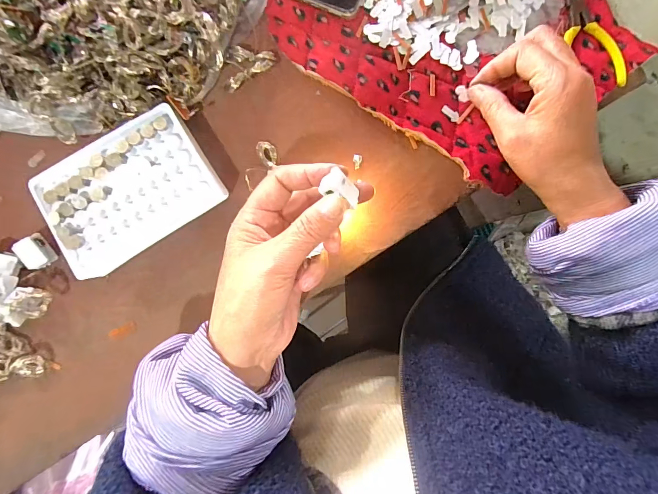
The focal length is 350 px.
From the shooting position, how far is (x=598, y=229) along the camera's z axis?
23.5 centimetres

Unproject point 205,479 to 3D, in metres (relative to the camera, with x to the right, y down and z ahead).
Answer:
(-0.078, 0.147, 0.238)

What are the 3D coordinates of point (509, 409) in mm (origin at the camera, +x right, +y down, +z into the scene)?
(115, 102, 222)

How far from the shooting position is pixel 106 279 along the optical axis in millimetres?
322

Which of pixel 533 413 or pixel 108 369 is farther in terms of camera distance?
pixel 108 369

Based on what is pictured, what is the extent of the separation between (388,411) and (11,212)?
37.6 centimetres

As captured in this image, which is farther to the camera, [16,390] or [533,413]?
[16,390]

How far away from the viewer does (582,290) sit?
257mm

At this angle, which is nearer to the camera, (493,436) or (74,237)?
(493,436)

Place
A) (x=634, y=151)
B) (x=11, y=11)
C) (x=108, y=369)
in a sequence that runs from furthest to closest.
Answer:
1. (x=634, y=151)
2. (x=108, y=369)
3. (x=11, y=11)

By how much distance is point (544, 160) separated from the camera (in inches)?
9.44

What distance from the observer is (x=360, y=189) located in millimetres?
246

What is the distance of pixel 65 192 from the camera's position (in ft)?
0.976

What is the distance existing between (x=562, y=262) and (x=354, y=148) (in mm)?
191

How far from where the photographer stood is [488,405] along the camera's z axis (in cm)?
22.8

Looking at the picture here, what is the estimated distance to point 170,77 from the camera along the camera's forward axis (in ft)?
0.966

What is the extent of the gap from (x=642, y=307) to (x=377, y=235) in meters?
0.198

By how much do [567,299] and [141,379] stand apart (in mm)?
320

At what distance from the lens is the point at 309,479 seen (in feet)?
0.880

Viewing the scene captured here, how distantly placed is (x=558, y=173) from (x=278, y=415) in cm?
26.3

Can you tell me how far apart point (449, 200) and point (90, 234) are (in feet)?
0.996

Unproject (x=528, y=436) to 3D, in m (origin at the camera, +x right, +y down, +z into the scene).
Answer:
(0.116, 0.108, 0.202)

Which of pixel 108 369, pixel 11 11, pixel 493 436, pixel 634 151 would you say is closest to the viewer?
pixel 493 436
